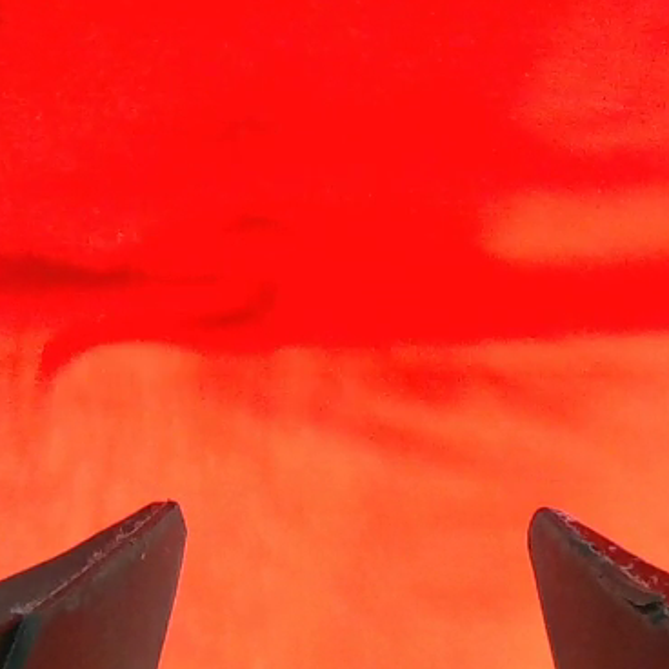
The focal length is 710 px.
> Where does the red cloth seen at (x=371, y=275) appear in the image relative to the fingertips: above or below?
Above.
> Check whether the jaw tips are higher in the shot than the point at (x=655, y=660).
Yes.
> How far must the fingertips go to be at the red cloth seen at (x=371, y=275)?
2.9 inches.
